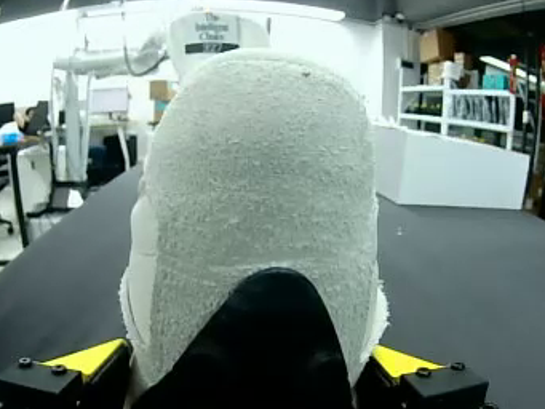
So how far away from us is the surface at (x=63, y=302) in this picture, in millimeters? Along the camera's viewing axis, the surface at (x=63, y=302) is 166 millimeters out.
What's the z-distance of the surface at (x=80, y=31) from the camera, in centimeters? The estimated depth of the surface at (x=80, y=31) from the camera is 159.5 centimeters.
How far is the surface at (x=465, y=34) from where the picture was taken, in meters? The camera sees the surface at (x=465, y=34) at a depth of 3.952 meters.
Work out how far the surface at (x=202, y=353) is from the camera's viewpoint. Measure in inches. Measured from the camera, the surface at (x=202, y=353) is 2.8 inches away.
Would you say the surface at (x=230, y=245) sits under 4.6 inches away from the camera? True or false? true
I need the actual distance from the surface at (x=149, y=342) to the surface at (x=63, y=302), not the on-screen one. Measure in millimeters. The actual distance between the surface at (x=149, y=342) and the surface at (x=63, y=302) is close to 130 millimeters.
